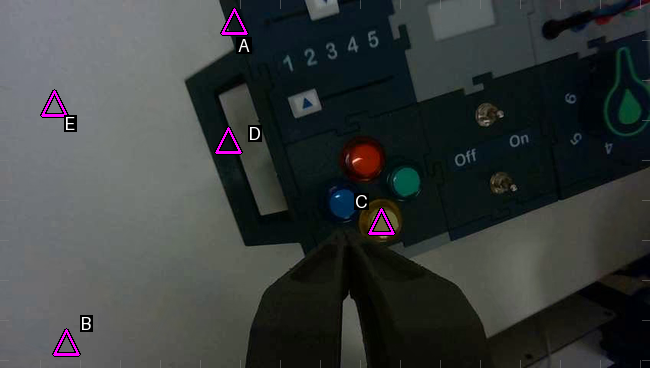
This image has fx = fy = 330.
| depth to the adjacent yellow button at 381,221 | 238 millimetres |
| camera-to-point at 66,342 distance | 302 millimetres |
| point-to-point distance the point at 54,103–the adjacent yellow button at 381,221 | 280 millimetres |
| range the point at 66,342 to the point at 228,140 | 259 millimetres |
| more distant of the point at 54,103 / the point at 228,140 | the point at 54,103 |
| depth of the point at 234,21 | 211 millimetres |
